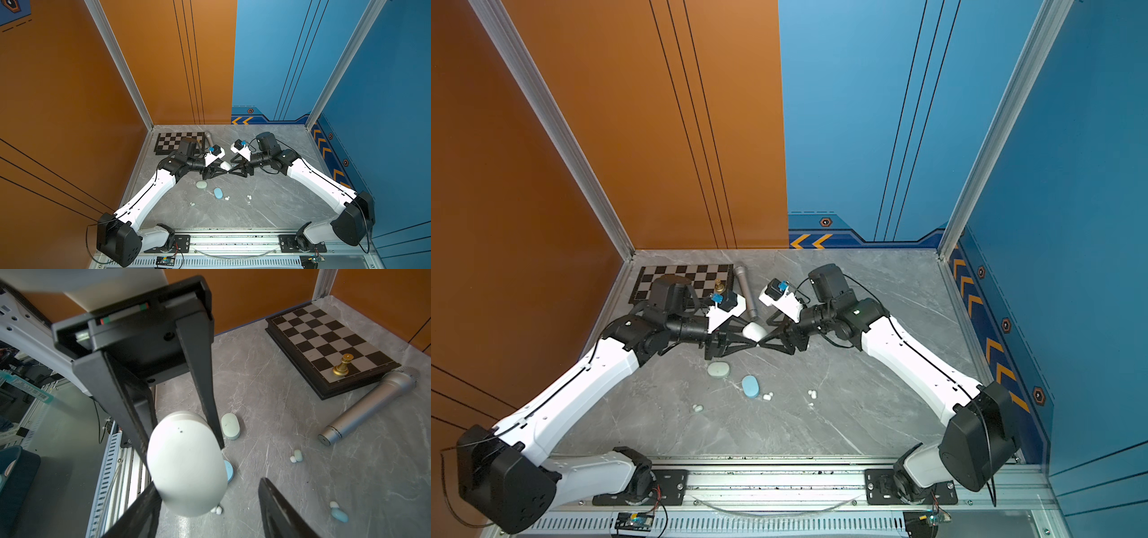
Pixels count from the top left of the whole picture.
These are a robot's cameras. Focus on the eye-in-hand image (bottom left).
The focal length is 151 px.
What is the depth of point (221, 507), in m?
0.296
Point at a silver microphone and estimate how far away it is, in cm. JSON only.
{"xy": [366, 405], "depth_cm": 30.0}
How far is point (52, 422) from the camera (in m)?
0.559
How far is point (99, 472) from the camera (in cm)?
40.3
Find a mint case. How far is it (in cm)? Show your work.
Location: (230, 425)
Edges: (228, 413), (233, 439)
Apparent size = √((233 − 228)² + (439 − 413)²) = 26 px
True size ≈ 6.1 cm
Distance from the camera = focal length × true size / apparent size = 151 × 6.1 / 26 = 35.4 cm
